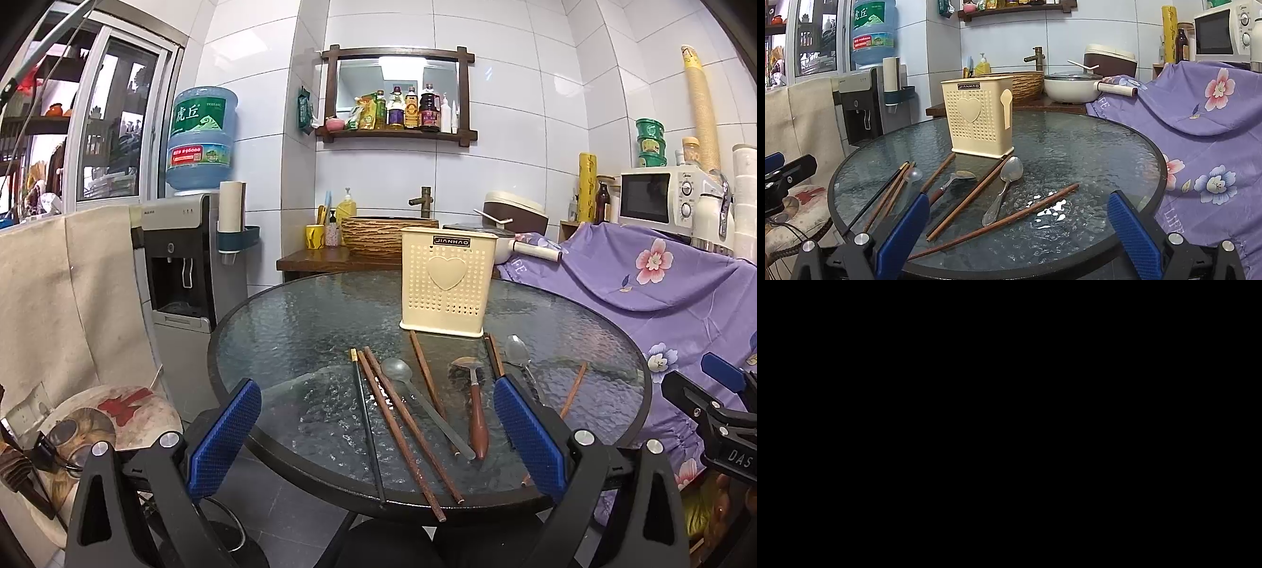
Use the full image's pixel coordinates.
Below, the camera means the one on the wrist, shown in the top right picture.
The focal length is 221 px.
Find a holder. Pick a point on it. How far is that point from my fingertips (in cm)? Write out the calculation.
Where the fingertips would meet: pixel (1018, 189), depth ~ 12.9 cm
Holder: pixel (978, 119), depth ~ 43.1 cm
Ahead = object depth - fingertip depth = 43.1 - 12.9 = 30.2 cm
Right of the fingertips ~ -7.8 cm
Down from the fingertips ~ -5.5 cm
Distance = sqrt(ahead**2 + right**2 + down**2) = sqrt(30.2**2 + (-7.8)**2 + (-5.5)**2) = 31.7 cm
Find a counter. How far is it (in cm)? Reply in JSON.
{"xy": [1089, 148], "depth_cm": 47.1}
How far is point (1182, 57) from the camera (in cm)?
85.6
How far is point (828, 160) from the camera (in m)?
0.889
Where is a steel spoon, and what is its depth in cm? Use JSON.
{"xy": [1004, 189], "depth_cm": 32.2}
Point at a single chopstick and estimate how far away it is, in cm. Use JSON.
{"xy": [997, 223], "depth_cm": 24.1}
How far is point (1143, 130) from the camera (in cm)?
72.6
